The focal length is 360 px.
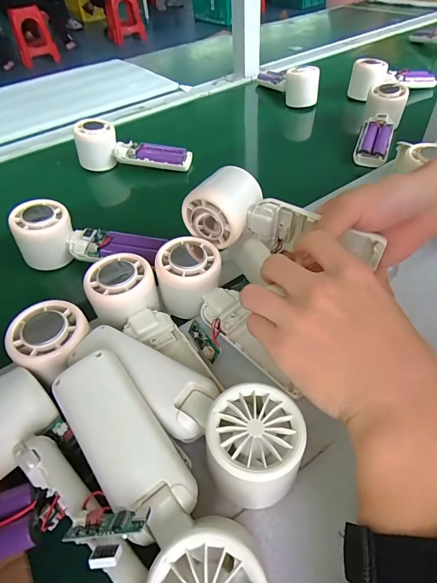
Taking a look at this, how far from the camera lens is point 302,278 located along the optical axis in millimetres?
214

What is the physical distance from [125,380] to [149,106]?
0.61 meters

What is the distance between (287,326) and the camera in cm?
20.2

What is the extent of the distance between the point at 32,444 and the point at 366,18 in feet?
5.15

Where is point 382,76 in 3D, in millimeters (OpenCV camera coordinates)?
(288, -377, 634)

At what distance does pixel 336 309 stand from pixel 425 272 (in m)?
0.20

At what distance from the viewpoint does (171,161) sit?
510 mm

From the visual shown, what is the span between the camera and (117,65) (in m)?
0.83

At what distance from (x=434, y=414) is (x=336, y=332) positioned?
0.183 ft

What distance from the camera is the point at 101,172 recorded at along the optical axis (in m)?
0.54

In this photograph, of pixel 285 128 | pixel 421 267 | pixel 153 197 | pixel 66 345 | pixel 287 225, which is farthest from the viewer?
pixel 285 128

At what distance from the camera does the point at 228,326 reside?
0.30m

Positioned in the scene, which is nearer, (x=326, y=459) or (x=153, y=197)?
(x=326, y=459)

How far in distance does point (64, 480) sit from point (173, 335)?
4.93 inches

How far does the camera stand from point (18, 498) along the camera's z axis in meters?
0.22

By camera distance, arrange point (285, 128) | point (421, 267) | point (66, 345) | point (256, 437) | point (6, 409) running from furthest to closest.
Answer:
1. point (285, 128)
2. point (421, 267)
3. point (66, 345)
4. point (6, 409)
5. point (256, 437)

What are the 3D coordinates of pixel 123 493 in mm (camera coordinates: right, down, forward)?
(-49, 103, 184)

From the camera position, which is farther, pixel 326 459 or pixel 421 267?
pixel 421 267

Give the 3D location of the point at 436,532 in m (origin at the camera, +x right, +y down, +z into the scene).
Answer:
(0.086, 0.095, 0.143)

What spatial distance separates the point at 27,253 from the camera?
37.2 centimetres

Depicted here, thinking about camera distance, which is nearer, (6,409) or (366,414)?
(366,414)

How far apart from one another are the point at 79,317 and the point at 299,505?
198 mm

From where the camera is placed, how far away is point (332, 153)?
70.9 cm
